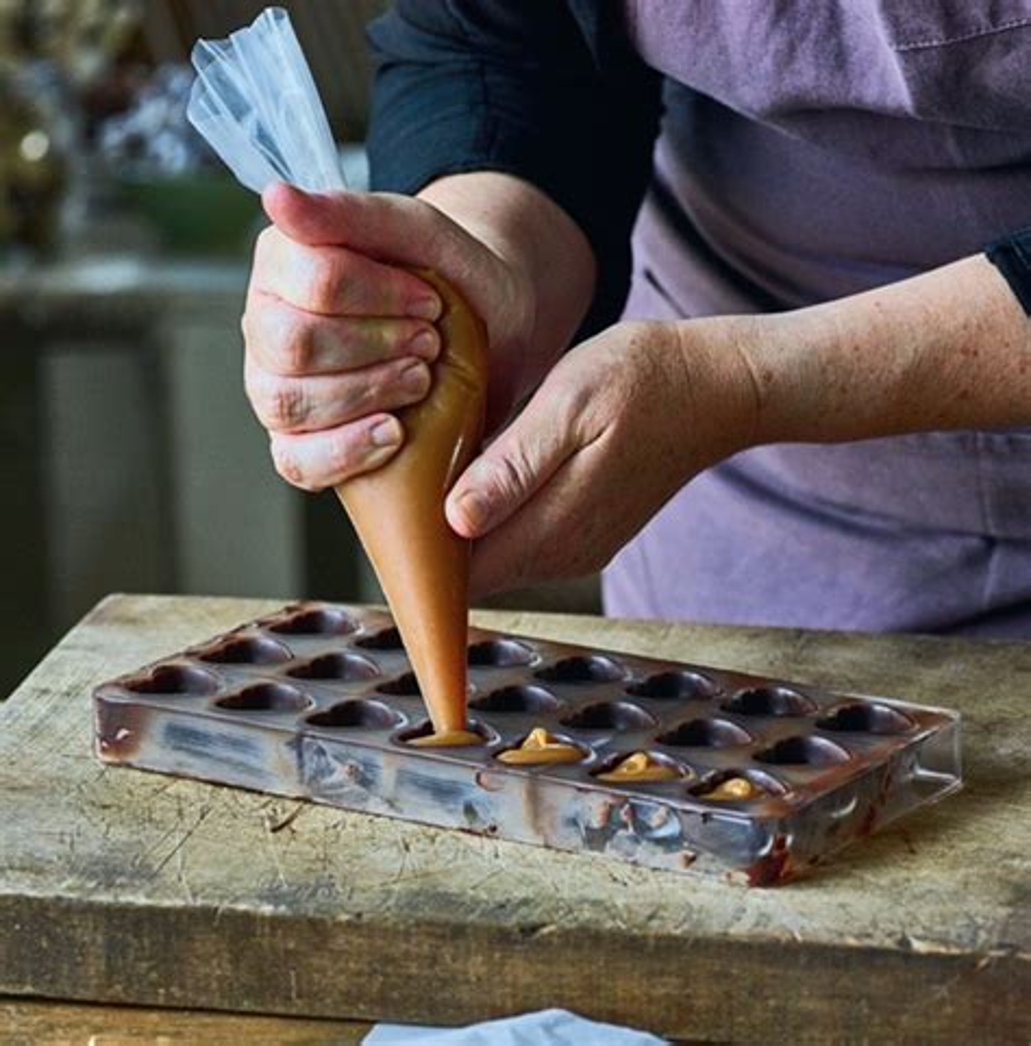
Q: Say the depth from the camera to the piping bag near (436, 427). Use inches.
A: Around 45.4 inches.
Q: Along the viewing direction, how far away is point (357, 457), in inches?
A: Around 45.3 inches.
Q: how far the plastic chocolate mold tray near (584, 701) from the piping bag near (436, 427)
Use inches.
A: Around 3.9 inches.
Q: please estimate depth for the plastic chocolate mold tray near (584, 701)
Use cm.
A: Around 115.7 centimeters.
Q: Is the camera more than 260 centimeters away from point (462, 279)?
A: No.
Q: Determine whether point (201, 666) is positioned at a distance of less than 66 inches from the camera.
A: Yes.
